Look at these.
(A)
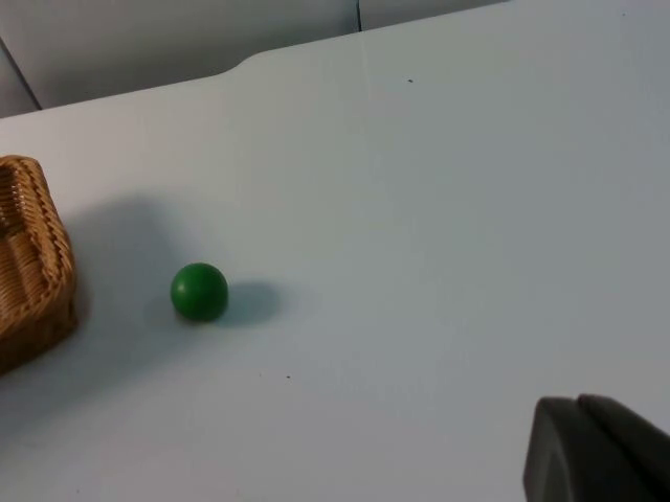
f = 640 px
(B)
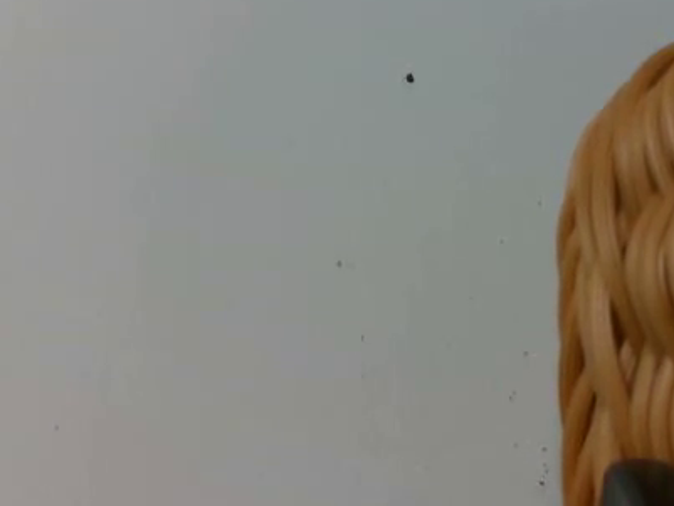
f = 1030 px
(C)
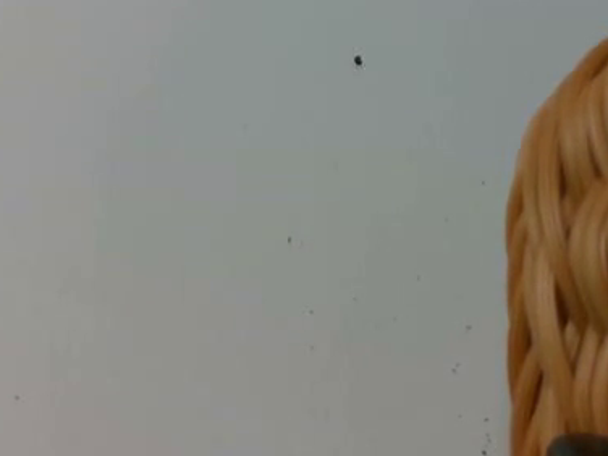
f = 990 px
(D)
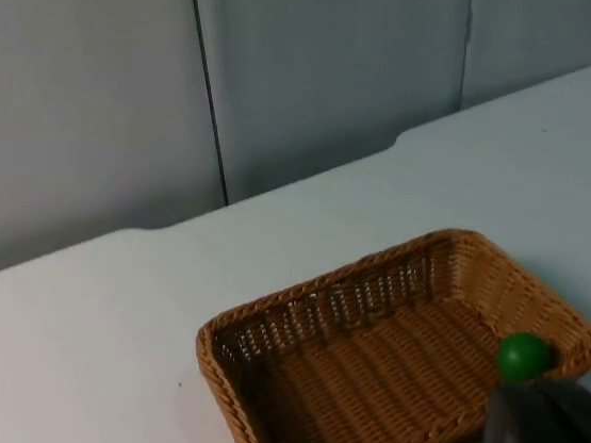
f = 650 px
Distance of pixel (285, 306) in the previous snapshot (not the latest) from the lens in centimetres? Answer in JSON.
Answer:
{"estimate_cm": 24.1}
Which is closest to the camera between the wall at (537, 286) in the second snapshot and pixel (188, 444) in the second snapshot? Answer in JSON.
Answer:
{"estimate": "pixel (188, 444) in the second snapshot"}
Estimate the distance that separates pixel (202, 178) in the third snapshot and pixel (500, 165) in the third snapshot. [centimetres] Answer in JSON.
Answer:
{"estimate_cm": 8.5}
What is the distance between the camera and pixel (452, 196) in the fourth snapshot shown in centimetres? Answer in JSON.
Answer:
{"estimate_cm": 80.6}
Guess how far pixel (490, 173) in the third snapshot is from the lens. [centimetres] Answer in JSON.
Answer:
{"estimate_cm": 27.0}
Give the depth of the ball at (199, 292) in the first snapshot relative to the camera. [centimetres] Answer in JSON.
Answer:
{"estimate_cm": 47.4}
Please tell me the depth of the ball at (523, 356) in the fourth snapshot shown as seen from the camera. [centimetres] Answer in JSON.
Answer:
{"estimate_cm": 52.6}
